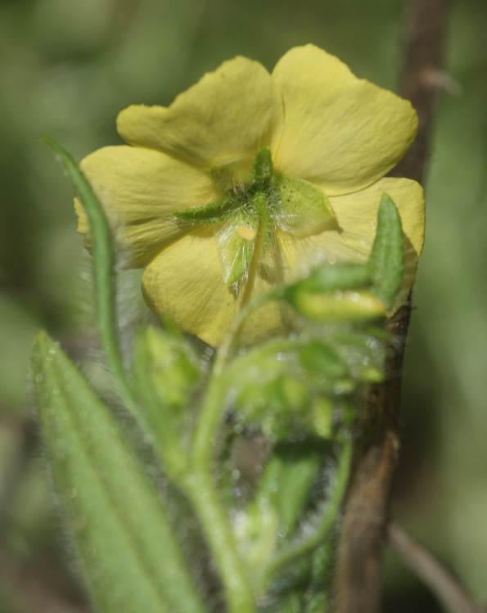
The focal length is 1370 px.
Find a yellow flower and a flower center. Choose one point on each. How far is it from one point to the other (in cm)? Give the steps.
Yellow flower: at (227, 173), depth: about 9.0 cm
Flower center: at (256, 208), depth: about 9.0 cm
Gap in the image plane: about 0.3 cm
Depth gap = 9.0 - 9.0 = 0.0 cm
Distance = sqrt(gap in the image plane^2 + depth gap^2) = sqrt(0.3^2 + 0.0^2) = 0.3 cm
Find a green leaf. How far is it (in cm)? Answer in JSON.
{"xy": [99, 267], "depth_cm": 7.7}
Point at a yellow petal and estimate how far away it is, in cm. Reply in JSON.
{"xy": [209, 118], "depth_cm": 8.3}
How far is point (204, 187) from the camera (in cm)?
9.0
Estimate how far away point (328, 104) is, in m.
0.084
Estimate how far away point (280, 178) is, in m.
0.090
